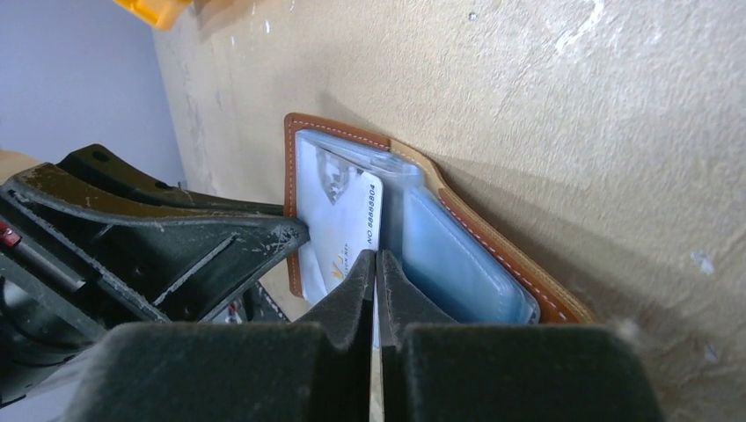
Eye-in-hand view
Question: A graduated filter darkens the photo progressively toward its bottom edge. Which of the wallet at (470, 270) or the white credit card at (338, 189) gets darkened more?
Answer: The wallet

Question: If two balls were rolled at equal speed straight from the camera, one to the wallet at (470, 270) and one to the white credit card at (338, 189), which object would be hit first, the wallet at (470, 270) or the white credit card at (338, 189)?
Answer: The wallet

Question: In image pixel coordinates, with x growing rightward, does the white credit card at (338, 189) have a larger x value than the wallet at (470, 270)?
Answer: No

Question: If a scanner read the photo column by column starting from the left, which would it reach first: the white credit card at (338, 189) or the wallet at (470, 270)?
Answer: The white credit card

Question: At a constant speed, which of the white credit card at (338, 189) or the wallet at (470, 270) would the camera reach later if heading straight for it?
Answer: The white credit card

